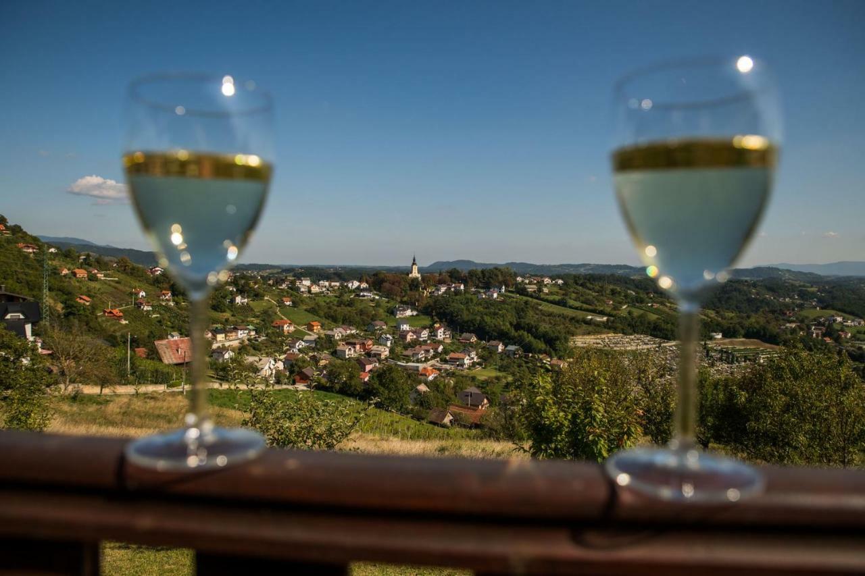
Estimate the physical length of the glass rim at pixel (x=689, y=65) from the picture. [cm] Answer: 6.9cm
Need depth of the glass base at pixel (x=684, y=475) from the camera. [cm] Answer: 34.1cm
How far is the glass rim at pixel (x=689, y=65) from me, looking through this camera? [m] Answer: 0.341m
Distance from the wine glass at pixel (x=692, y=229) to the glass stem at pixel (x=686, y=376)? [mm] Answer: 66mm
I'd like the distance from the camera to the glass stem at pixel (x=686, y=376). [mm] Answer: 338mm
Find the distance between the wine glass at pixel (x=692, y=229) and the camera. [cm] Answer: 33.2cm
